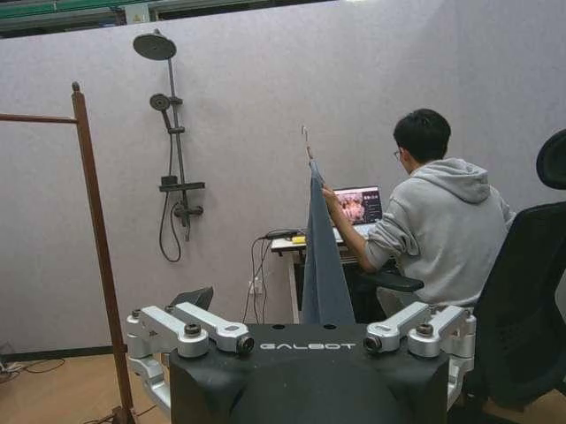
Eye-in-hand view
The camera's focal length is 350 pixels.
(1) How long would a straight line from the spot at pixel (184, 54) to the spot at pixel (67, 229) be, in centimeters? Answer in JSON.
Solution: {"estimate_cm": 141.8}
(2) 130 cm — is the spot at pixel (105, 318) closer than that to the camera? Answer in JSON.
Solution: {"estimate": false}
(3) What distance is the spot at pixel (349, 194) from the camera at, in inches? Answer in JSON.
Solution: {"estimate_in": 82.2}
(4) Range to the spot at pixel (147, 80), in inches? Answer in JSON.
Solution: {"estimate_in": 88.5}
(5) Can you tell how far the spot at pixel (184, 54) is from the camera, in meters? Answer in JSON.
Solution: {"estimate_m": 2.226}
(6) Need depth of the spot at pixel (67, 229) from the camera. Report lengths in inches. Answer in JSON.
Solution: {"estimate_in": 92.5}
